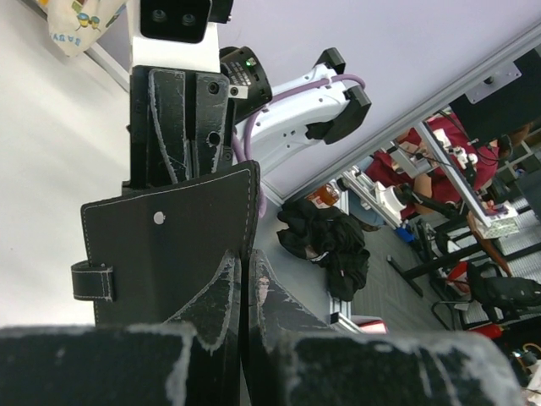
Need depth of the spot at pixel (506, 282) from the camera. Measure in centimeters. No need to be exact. 384 cm.
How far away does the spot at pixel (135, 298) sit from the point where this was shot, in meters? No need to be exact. 0.18 m.
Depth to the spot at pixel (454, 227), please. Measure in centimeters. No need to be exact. 456 cm.
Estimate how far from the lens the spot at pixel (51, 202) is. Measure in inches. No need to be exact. 22 in.
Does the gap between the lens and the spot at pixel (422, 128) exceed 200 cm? No.
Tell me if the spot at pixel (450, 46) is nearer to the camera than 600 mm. No.
